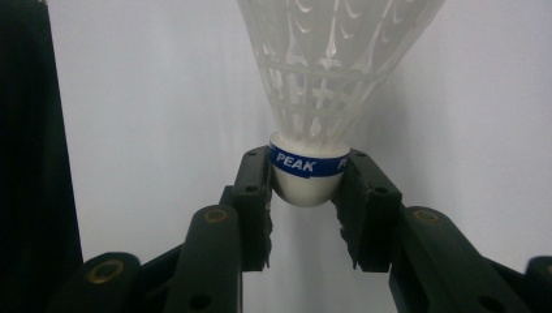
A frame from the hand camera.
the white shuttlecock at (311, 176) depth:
7.1 cm
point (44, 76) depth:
16.9 cm
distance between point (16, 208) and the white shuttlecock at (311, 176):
18.8 cm
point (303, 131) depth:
6.5 cm
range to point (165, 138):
15.8 cm
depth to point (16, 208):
16.5 cm
